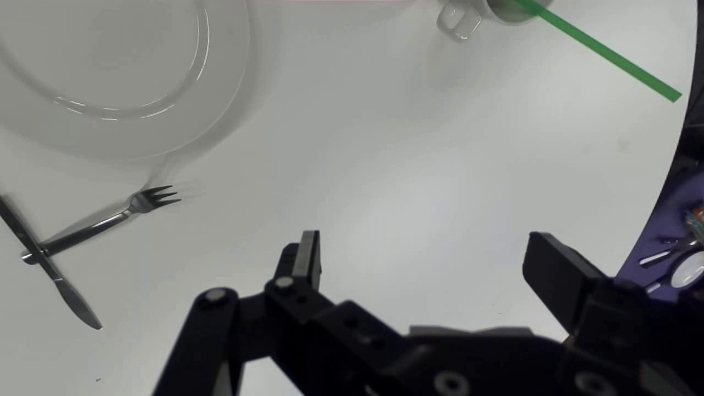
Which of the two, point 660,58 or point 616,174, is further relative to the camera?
point 616,174

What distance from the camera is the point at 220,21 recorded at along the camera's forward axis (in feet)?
1.172

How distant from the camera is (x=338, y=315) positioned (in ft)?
0.303

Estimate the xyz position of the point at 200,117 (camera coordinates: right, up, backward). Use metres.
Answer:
(-0.150, 0.082, -0.388)

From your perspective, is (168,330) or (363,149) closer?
(363,149)

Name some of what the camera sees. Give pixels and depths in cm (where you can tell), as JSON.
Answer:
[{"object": "green straw", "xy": [605, 51]}, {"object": "plate", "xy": [226, 60], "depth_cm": 37.3}, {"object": "knife", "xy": [50, 267], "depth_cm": 42.2}, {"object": "table", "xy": [395, 164], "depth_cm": 50.0}, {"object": "fork", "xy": [105, 223], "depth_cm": 41.9}]

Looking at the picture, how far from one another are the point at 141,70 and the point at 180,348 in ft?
1.160

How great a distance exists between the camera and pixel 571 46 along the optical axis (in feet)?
1.635

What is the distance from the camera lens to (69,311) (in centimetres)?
45.7

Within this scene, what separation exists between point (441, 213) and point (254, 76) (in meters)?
0.326

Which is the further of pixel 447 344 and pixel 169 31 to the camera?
pixel 169 31

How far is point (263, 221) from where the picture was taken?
47.9 cm

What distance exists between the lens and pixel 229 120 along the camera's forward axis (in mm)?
412

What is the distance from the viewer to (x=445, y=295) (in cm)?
64.5

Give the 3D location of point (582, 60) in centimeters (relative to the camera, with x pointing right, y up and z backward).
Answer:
(32.2, 18.7, -51.3)

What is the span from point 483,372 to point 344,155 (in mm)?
406

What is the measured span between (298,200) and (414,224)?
18.1 cm

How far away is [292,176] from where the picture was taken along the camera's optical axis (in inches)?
18.28
